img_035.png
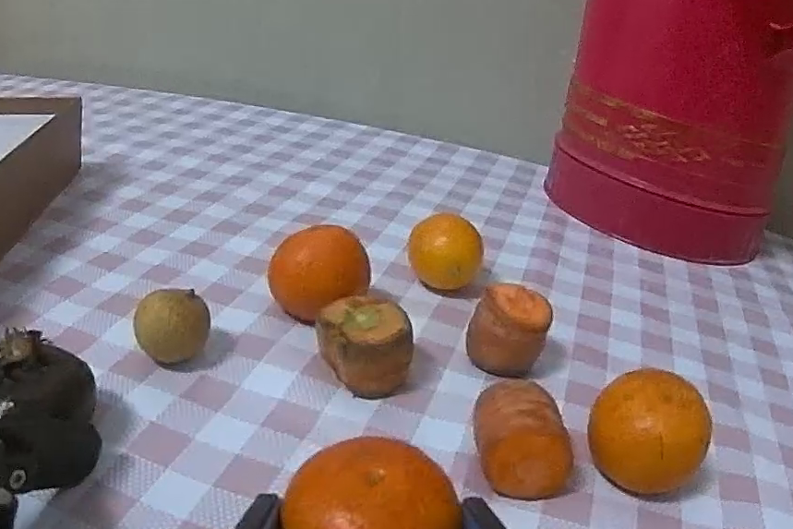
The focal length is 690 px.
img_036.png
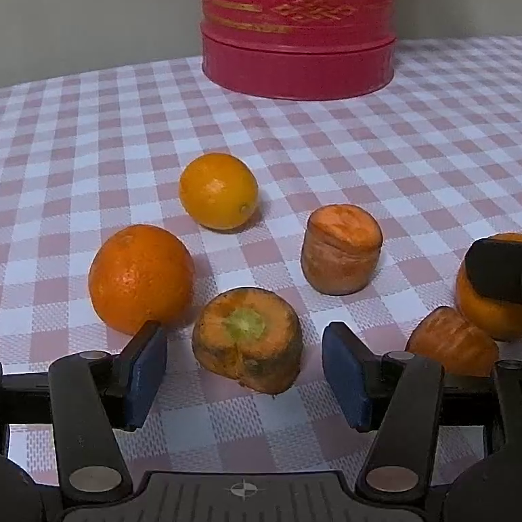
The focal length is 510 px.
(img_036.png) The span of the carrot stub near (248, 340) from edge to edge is 0.035 m.
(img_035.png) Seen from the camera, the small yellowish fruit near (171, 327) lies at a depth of 0.222 m.
